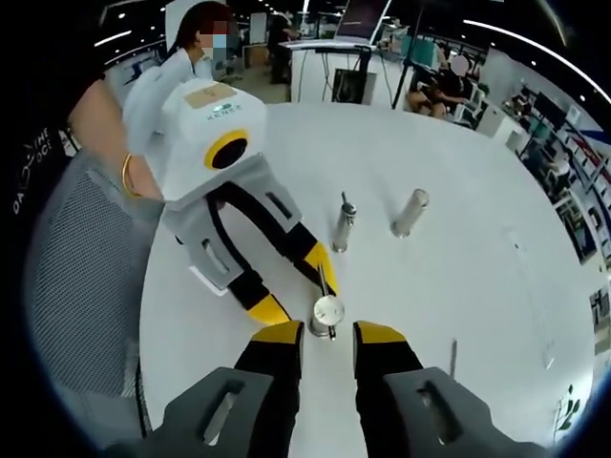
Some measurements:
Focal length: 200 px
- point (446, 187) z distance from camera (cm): 30
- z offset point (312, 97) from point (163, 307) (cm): 154
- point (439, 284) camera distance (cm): 20
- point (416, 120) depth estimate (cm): 47
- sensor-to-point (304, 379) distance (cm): 14
